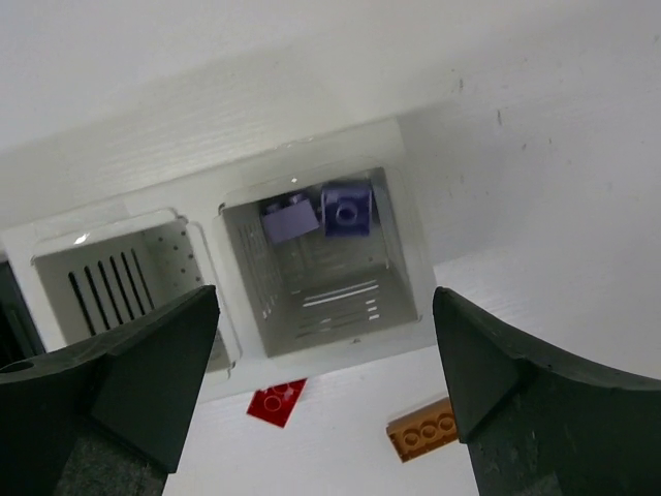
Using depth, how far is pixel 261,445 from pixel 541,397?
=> About 33.1cm, straight-line.
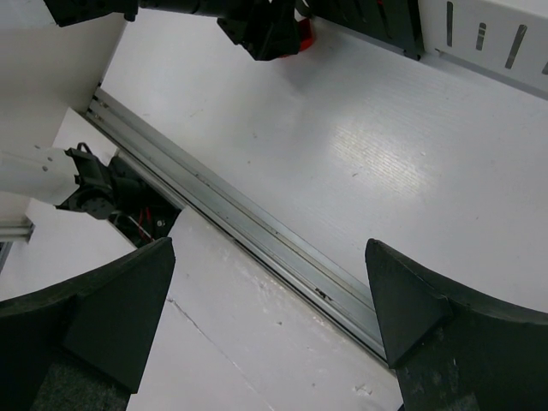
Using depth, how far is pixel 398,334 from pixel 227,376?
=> About 45.9cm, straight-line.
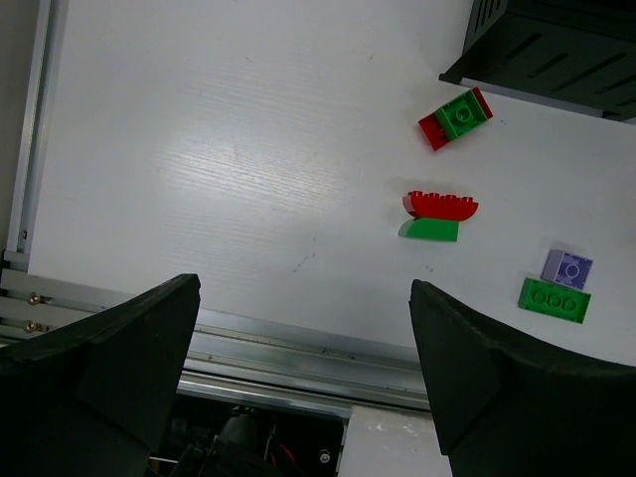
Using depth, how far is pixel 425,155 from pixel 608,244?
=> About 20.9cm, straight-line.
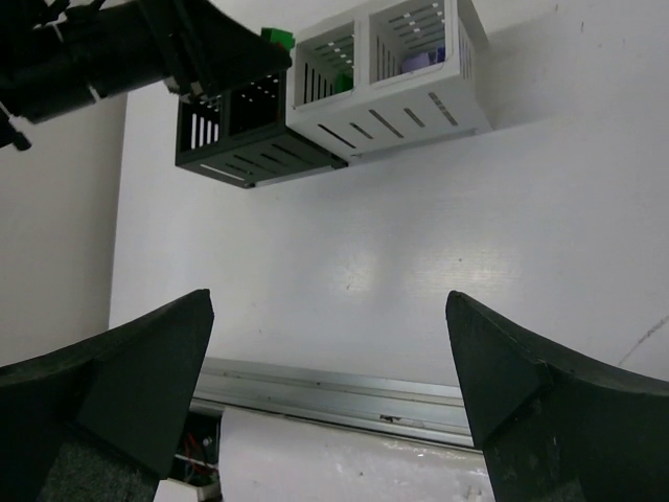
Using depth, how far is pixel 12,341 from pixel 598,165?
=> About 92.6cm, straight-line.
